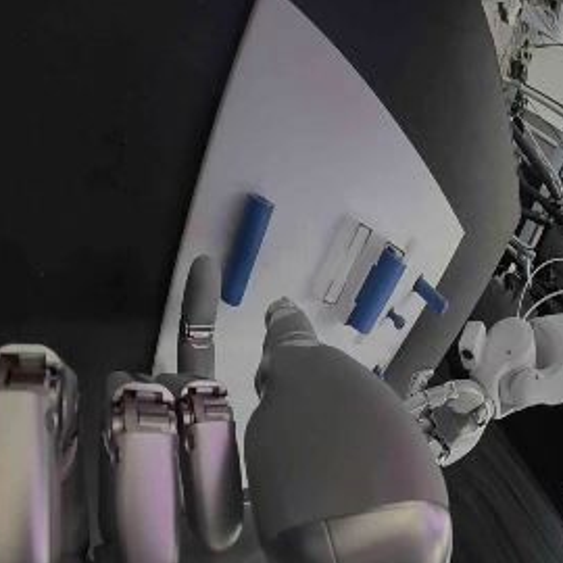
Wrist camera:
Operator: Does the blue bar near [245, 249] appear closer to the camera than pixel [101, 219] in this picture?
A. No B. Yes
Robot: A
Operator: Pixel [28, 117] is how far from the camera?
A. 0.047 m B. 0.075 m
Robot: B
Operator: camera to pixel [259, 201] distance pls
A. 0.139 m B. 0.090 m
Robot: A
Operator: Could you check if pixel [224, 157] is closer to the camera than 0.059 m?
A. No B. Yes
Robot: A
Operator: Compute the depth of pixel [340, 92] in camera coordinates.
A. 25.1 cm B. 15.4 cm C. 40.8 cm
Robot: B
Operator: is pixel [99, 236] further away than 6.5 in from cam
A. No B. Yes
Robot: A
